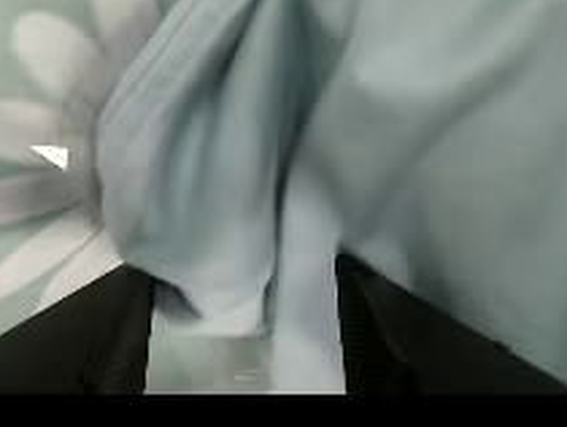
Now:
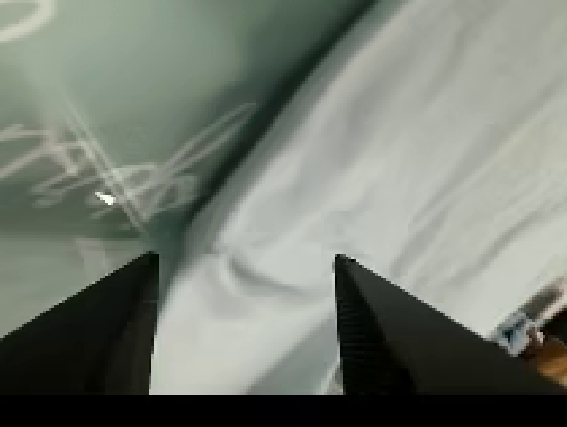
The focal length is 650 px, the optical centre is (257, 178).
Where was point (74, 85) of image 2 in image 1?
out of view
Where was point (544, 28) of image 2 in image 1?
out of view
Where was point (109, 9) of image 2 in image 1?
out of view
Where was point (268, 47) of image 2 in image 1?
out of view
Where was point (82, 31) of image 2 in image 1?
out of view
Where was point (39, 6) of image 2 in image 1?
out of view
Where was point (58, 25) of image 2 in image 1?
out of view
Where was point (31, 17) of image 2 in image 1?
out of view
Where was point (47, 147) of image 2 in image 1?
out of view
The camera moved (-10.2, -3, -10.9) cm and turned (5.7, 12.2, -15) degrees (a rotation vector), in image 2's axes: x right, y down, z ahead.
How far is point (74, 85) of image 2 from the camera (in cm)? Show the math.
Match in image 1: out of view, so can't triangulate
Depth by eye: about 12.6 cm
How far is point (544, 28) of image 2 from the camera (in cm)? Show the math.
Match in image 1: out of view, so can't triangulate
Depth by eye: about 23.2 cm
